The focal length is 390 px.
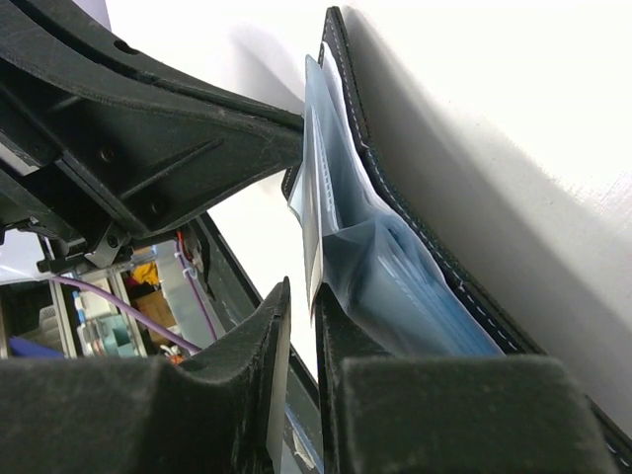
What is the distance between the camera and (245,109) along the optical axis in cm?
15.5

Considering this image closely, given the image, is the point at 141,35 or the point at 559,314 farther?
the point at 141,35

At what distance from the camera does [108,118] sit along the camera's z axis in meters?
0.144

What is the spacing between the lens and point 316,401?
0.279 meters

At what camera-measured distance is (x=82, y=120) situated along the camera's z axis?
0.468 ft

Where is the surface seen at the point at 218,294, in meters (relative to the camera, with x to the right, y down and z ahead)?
(-0.110, 0.061, 0.428)

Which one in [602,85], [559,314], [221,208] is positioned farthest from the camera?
[221,208]

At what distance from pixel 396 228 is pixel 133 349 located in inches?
93.62

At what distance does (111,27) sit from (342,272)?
56.4cm

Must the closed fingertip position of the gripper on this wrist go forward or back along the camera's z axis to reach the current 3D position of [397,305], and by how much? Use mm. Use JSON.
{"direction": "back", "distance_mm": 46}

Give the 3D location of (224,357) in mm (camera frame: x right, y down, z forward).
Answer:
(-19, 24, 78)

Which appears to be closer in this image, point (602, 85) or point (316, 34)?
point (602, 85)

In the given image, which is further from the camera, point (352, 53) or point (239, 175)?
point (239, 175)

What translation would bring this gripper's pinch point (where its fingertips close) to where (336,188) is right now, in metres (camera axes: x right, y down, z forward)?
(0.012, -0.036, -0.025)

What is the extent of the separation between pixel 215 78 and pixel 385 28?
0.527ft

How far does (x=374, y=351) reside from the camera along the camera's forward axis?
8.2 centimetres

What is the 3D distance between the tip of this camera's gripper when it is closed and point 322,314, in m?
0.043

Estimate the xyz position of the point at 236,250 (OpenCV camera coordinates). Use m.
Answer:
(-0.069, 0.009, 0.324)

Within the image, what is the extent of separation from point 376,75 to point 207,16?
0.513ft

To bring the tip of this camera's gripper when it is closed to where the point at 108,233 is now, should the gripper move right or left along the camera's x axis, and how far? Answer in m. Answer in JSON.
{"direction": "left", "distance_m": 0.083}

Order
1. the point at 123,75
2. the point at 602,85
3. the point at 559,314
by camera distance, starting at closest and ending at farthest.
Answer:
the point at 602,85 < the point at 559,314 < the point at 123,75

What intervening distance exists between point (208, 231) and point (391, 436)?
0.390 m

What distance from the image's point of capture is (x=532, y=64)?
0.085 m

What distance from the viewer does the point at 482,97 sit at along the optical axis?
9.8cm

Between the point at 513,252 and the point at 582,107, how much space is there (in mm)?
39

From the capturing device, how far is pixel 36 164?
5.27 inches

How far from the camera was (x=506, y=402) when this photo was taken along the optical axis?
0.032 meters
